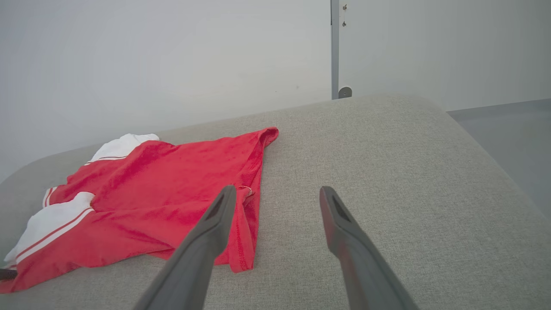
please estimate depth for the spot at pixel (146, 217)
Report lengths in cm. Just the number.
28.2
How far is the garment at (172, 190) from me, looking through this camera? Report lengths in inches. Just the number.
13.0
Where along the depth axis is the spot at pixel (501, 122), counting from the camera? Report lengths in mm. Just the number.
801
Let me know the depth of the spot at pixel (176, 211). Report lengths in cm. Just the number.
27.8
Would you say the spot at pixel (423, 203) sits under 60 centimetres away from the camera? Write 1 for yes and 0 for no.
1
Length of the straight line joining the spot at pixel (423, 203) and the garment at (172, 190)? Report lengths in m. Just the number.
0.348
